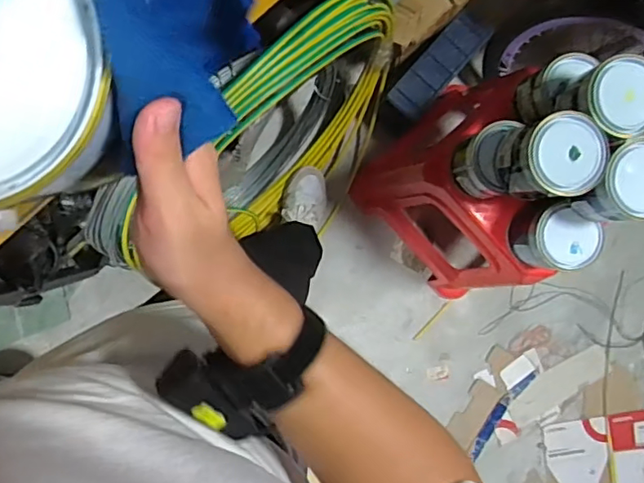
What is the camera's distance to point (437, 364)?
137.7 centimetres

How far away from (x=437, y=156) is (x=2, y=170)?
76.3 cm

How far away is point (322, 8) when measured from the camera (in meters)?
0.745

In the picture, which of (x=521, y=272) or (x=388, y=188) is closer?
(x=521, y=272)

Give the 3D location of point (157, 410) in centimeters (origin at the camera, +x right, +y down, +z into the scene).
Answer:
(-10.5, 10.8, 35.4)

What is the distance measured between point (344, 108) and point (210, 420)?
0.962 meters

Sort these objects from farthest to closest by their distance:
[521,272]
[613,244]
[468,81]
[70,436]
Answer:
[613,244]
[468,81]
[521,272]
[70,436]

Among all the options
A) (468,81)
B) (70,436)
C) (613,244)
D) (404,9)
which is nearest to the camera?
(70,436)

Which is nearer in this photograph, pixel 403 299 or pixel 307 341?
pixel 307 341

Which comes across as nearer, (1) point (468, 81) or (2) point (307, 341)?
(2) point (307, 341)

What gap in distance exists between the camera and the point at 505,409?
4.443 ft

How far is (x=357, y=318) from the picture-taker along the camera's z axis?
134.4 cm

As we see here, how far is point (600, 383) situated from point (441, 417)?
402 millimetres

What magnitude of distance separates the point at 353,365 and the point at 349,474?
0.216 ft

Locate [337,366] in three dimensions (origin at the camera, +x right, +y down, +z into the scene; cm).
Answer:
(1.0, 7.7, 33.8)

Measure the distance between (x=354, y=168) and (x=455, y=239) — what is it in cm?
30.0

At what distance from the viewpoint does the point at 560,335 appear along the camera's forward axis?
1342 mm

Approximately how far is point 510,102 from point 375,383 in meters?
0.647

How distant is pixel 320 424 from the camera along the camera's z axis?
332mm

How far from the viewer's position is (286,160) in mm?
1264

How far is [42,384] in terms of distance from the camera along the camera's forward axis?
35.4 cm

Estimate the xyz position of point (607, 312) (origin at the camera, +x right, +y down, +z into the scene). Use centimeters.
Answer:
(70.3, 17.4, 132.1)

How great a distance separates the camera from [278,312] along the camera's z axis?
0.324 meters
